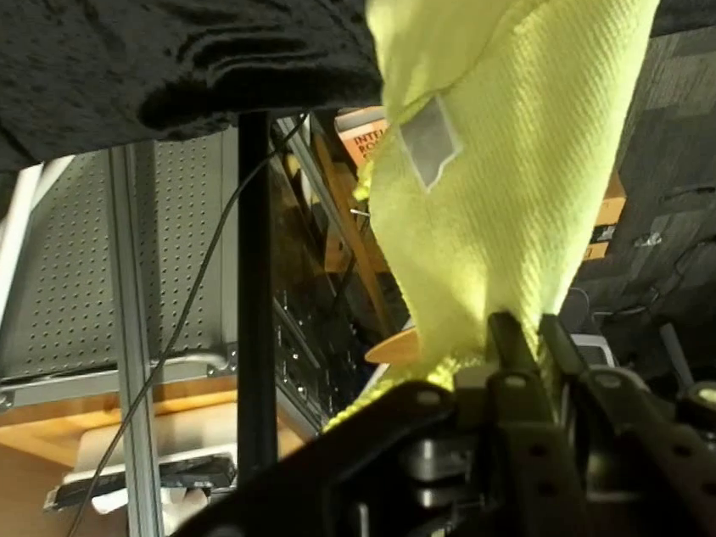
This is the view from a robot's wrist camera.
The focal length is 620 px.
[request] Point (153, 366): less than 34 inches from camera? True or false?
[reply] false
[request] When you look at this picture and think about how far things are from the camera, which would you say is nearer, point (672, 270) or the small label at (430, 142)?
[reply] the small label at (430, 142)
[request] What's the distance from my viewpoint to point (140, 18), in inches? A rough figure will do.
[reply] 21 inches
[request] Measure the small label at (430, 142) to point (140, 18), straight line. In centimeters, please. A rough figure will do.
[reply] 44 centimeters
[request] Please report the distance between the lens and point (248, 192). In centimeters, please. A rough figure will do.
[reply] 54 centimeters
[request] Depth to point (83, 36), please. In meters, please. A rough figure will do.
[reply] 0.54 meters
